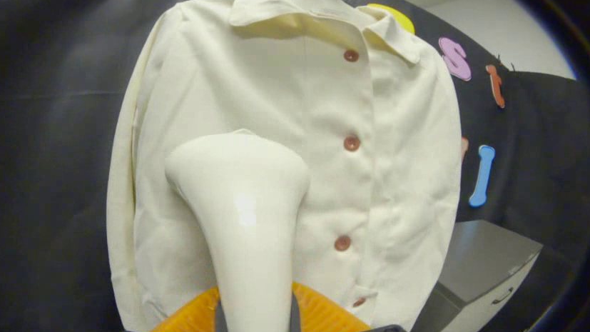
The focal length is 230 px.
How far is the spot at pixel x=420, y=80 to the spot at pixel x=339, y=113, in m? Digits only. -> 0.130
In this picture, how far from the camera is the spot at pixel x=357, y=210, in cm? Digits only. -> 19.8
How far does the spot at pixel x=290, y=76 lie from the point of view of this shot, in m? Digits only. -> 0.197
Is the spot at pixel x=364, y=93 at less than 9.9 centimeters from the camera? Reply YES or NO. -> NO
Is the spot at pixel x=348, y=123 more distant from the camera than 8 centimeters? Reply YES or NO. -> YES
